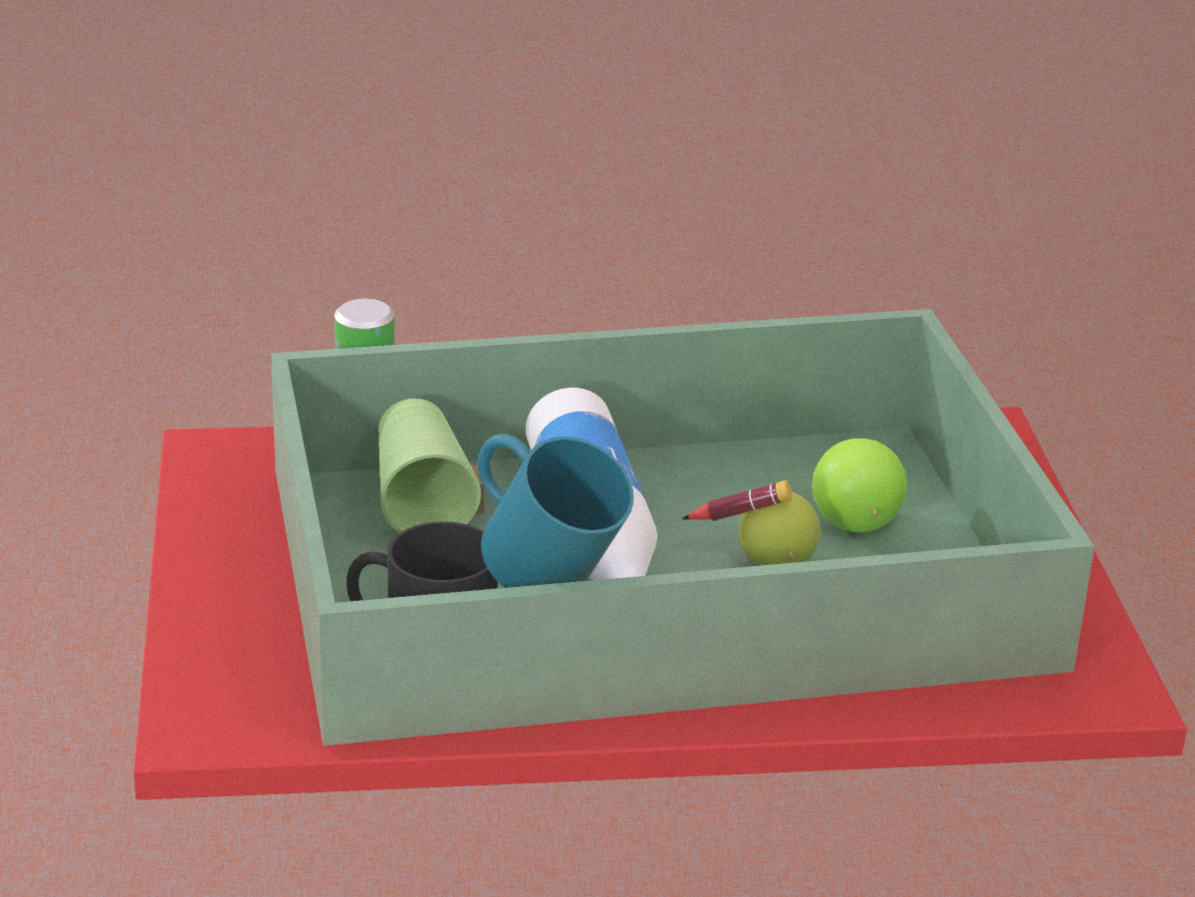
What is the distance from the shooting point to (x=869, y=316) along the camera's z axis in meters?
2.188

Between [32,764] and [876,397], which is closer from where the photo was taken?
[876,397]

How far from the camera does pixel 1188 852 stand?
110.70 inches

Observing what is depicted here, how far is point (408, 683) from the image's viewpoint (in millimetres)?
1804

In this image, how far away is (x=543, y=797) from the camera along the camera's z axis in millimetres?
2858

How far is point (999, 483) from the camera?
202.8cm

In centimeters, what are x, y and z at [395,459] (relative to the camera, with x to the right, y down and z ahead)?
(-16.7, 1.0, 200.4)

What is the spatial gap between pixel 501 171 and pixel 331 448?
2305 millimetres

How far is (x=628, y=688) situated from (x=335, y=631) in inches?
9.30

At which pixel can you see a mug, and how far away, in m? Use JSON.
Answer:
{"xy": [567, 494], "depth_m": 1.877}

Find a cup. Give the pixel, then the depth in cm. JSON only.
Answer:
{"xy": [424, 478], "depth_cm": 209.2}

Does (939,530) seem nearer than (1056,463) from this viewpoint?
Yes

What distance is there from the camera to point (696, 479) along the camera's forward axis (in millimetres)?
2159

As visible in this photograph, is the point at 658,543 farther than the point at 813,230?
No

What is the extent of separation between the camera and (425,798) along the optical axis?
112.19 inches

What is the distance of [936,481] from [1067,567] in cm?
30.7

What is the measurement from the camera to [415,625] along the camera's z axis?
1.778 meters

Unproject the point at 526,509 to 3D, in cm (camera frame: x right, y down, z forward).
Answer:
(-5.3, 4.5, 178.7)

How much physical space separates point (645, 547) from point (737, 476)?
25.1 centimetres
